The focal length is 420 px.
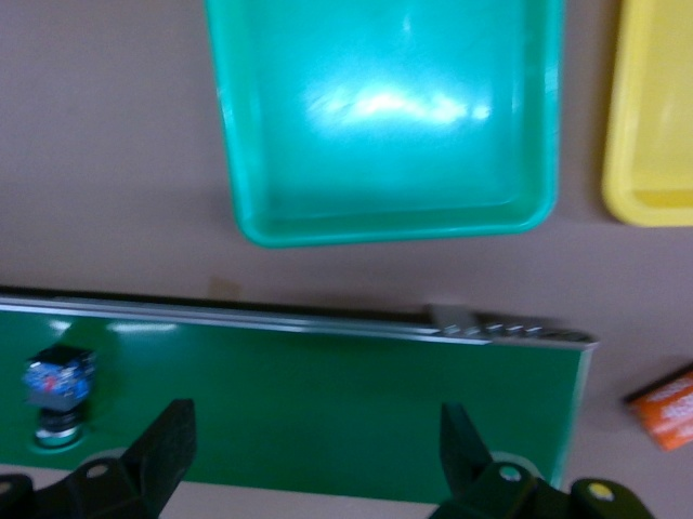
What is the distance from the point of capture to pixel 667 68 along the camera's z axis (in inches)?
12.21

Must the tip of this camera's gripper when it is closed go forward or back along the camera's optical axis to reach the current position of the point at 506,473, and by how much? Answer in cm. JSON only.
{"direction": "back", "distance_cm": 6.0}

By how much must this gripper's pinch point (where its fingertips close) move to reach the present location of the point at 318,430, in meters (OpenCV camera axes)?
(-0.014, 0.076, 0.171)

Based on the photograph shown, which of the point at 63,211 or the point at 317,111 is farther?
the point at 63,211

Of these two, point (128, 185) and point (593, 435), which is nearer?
point (128, 185)

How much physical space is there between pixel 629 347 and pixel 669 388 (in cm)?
4.6

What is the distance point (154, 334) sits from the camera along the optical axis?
32.5 centimetres

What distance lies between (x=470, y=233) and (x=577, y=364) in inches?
4.95

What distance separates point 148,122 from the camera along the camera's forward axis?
353 mm

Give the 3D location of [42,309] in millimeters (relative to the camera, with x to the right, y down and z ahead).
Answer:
(-245, 39, 332)

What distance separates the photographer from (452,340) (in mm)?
309

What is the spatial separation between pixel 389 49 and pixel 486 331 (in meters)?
0.231

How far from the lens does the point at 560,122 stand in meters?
0.326

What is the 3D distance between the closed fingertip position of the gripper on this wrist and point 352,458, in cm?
20.2

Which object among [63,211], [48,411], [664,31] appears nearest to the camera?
[664,31]

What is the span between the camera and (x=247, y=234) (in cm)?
34.6

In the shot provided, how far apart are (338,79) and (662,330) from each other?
350 millimetres

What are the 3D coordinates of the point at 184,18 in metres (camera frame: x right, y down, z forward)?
(-0.131, -0.193, 0.330)

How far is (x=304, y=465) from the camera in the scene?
34.3 centimetres

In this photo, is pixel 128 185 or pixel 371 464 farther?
pixel 128 185

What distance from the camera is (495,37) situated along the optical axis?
1.033 feet

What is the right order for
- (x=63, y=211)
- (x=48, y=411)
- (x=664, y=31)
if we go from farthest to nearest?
1. (x=63, y=211)
2. (x=48, y=411)
3. (x=664, y=31)

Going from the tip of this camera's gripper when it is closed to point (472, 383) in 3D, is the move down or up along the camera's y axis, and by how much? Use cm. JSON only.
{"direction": "down", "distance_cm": 3.2}

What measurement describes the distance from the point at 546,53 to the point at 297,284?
0.877 feet

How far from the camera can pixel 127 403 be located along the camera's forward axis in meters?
0.343

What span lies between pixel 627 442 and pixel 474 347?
22.1 cm

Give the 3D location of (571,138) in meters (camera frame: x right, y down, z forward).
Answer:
(0.175, -0.097, 0.329)
